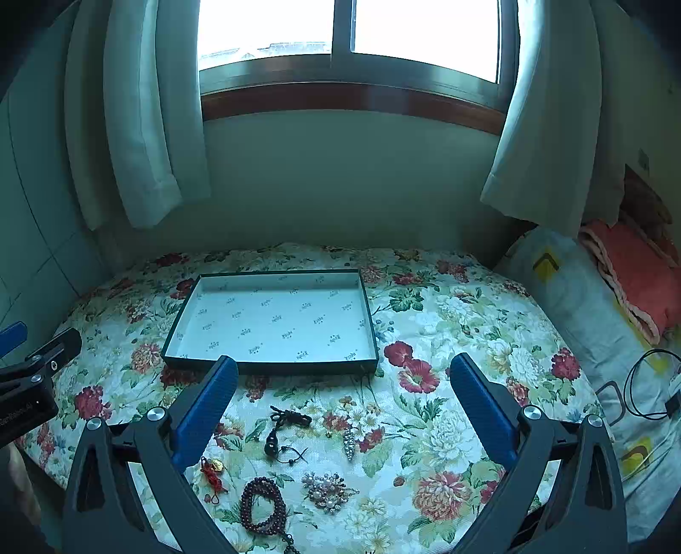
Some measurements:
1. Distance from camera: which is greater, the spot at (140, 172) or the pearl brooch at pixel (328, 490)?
I think the spot at (140, 172).
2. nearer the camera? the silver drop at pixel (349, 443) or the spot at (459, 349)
It looks like the silver drop at pixel (349, 443) is nearer.
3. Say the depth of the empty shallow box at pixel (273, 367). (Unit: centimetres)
It's roughly 33.8 cm from the lens.
